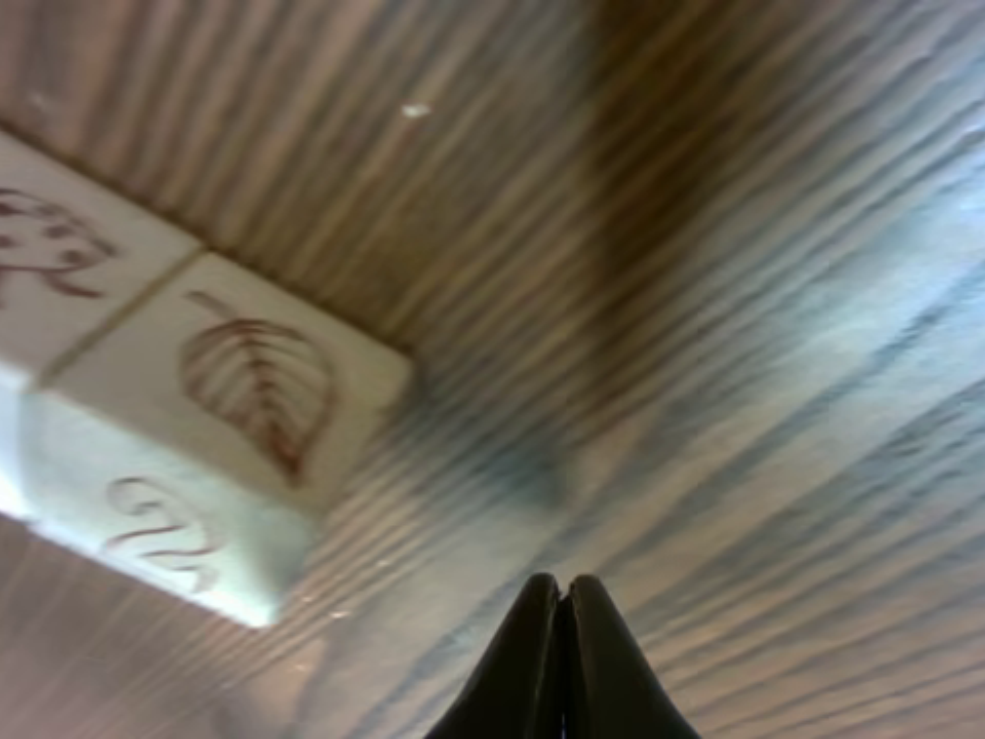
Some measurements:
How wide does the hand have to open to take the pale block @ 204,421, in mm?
30mm.
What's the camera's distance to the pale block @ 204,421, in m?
0.072m.
